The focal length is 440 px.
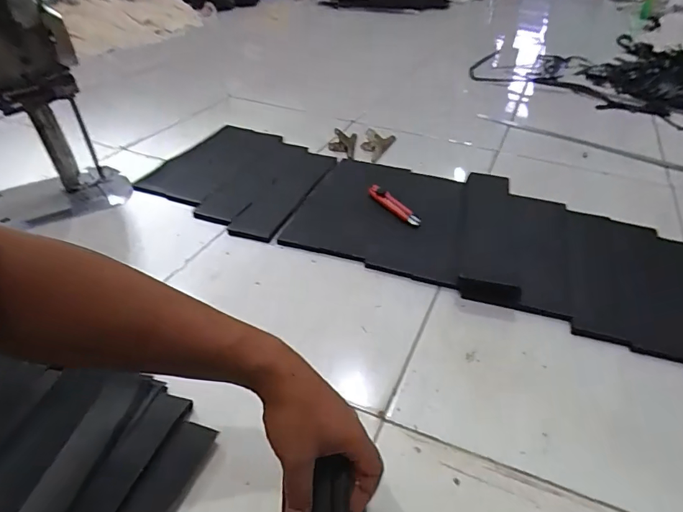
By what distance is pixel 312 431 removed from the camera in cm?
35.6

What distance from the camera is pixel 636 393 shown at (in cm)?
52.7

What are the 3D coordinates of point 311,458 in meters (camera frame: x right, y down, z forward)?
(-0.023, 0.163, 0.357)

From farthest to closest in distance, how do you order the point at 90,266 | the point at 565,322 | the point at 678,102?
1. the point at 678,102
2. the point at 565,322
3. the point at 90,266

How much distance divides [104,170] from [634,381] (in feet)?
3.358

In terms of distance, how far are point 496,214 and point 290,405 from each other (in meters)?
0.615

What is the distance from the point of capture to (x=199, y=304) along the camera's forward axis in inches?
14.59

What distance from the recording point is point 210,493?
46.2 centimetres

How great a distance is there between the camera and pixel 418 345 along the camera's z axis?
23.57 inches

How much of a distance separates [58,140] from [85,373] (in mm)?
494

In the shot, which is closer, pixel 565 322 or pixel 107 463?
pixel 107 463

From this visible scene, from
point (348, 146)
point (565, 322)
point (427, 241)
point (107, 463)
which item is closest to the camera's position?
point (107, 463)

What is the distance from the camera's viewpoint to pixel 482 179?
0.879 metres

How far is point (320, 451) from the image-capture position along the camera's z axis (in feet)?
1.179

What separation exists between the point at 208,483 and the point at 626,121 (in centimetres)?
143.9

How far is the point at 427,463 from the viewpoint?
1.563ft

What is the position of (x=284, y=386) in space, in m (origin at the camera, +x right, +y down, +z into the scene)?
(-0.043, 0.102, 0.348)

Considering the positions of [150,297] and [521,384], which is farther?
[521,384]

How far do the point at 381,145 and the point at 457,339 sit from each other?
2.077 ft

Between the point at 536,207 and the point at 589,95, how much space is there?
805mm

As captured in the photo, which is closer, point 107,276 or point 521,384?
point 107,276

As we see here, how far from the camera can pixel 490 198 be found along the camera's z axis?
85.4cm

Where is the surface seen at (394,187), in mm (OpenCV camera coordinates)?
(109, -138, 873)
